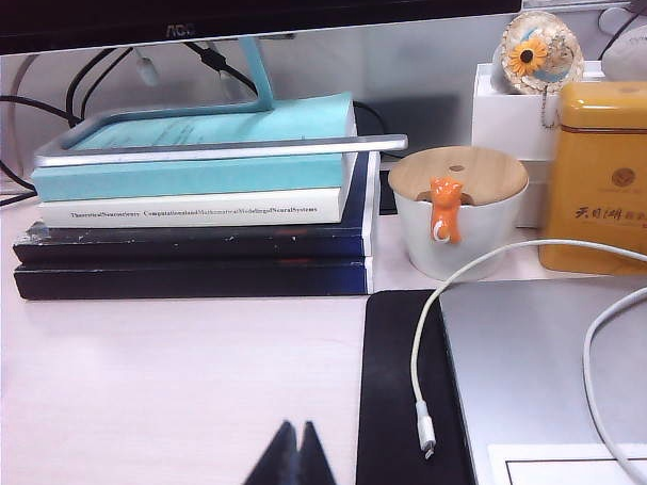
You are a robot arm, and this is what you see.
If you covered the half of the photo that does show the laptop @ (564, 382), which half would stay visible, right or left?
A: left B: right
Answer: A
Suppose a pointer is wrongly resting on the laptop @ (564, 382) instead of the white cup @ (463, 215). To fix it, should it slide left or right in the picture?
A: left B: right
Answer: A
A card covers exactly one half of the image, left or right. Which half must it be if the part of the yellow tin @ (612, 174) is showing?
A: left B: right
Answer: A
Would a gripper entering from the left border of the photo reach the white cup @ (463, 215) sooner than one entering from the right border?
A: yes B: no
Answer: B
